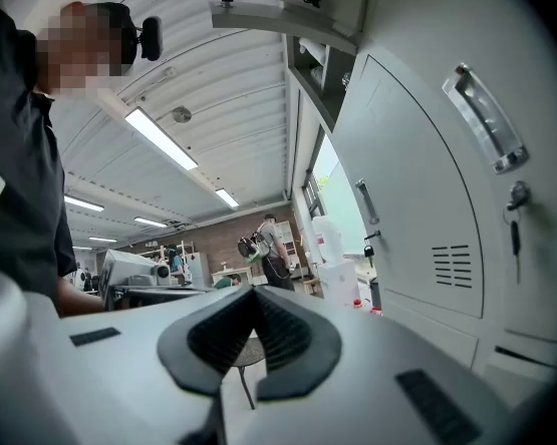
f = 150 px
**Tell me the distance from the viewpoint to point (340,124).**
1.2 feet.

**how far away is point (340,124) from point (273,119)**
6.8 feet.

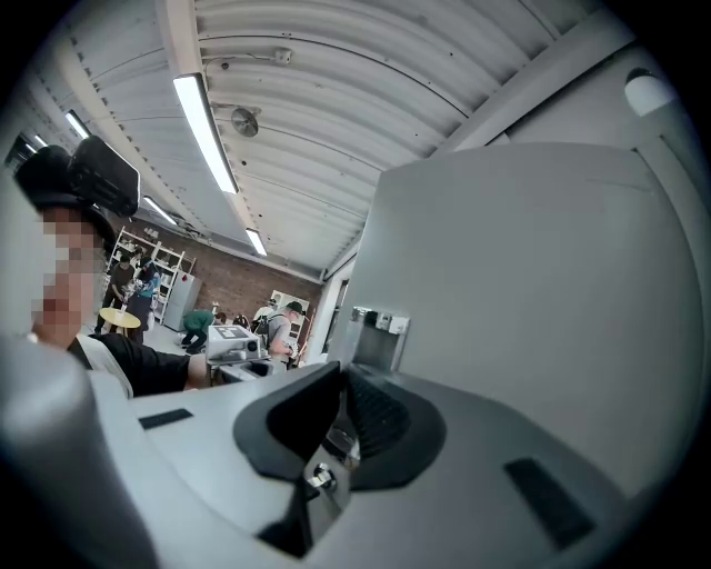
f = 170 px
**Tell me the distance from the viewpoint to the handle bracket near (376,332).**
0.4 feet.

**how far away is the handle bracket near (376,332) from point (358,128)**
4.6 feet.

